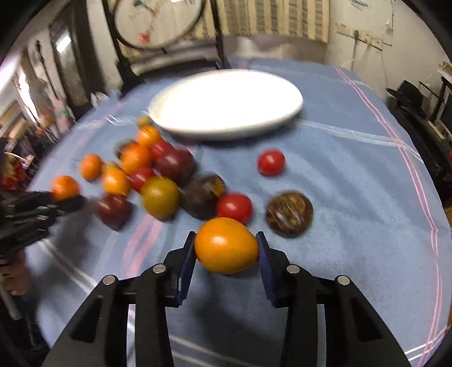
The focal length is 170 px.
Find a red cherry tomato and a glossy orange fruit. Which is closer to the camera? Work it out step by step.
Red cherry tomato: pixel (272, 161), depth: about 16.6 cm
Glossy orange fruit: pixel (226, 247), depth: about 9.4 cm
Comparison: 9.4 < 16.6
Closer: glossy orange fruit
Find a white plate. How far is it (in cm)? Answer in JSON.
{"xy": [217, 105], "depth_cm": 28.0}
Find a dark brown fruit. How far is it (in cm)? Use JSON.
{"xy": [289, 214], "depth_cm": 13.3}
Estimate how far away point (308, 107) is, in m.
0.263
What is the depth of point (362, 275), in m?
0.104
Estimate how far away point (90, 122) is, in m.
0.368
